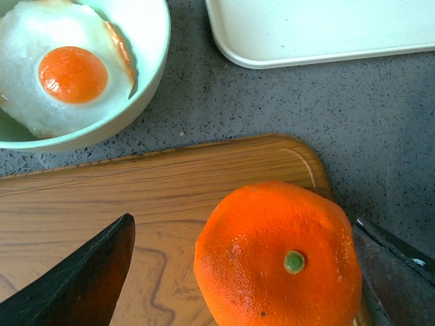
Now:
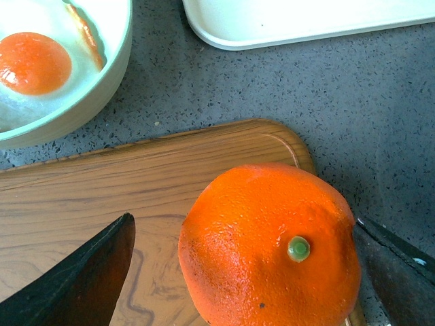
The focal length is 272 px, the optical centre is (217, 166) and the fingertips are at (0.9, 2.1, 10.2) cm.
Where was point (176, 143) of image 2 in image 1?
[200, 153]
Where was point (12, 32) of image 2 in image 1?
[57, 46]
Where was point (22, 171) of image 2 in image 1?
[58, 173]
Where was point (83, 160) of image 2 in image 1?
[114, 165]
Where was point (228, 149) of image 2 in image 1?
[249, 161]
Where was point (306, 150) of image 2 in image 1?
[321, 165]
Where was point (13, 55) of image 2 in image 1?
[58, 67]
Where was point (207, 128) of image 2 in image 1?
[229, 141]
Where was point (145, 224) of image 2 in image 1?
[169, 228]
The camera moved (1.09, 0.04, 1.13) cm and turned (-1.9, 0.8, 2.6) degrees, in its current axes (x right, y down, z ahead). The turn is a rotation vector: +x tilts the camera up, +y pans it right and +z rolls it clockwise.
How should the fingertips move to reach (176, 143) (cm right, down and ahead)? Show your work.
Match in image 1: (200, 153)
Lens distortion: small
Without the rotation = (200, 153) rotated by (1.9, -0.8, -2.6) degrees = (195, 145)
Parallax in x = 195 − 176 = 19 px
Pixels from centre = 195 − 217 = -22 px
Depth = (focal length × move right − pixels from centre × move ahead) / parallax = (272 × 1.09 − (-22) × 1.13) / 19 = (296.48 − (-24.86)) / 19 = 321.34 / 19 = 16.9 cm
Right of the camera = (x − centre x) × depth / focal length = (176 − 217) × 16.9 / 272 = -2.5 cm
Down from the camera = (y − centre y) × depth / focal length = (143 − 166) × 16.9 / 272 = -1.4 cm
From the fingertips = (right, down, depth) − fingertips = (-2.5, -1.4, 16.9) − (0.9, 2.1, 10.2) = (-3.4, -3.5, 6.7) cm
Between the fingers? no
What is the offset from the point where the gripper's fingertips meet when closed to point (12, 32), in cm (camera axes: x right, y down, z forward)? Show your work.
Match in image 1: (57, 46)
Lens distortion: small
Without the rotation = (57, 46) rotated by (1.9, -0.8, -2.6) degrees = (44, 42)
Parallax in x = 44 − 12 = 32 px
Pixels from centre = 44 − 217 = -173 px
Depth = (focal length × move right − pixels from centre × move ahead) / parallax = (272 × 1.09 − (-173) × 1.13) / 32 = (296.48 − (-195.49)) / 32 = 491.97 / 32 = 15.4 cm
Right of the camera ≈ -11.7 cm
Down from the camera ≈ -7.8 cm
From the fingertips = (right, down, depth) − fingertips = (-11.7, -7.8, 15.4) − (0.9, 2.1, 10.2) = (-12.6, -9.9, 5.2) cm
Between the fingers? no
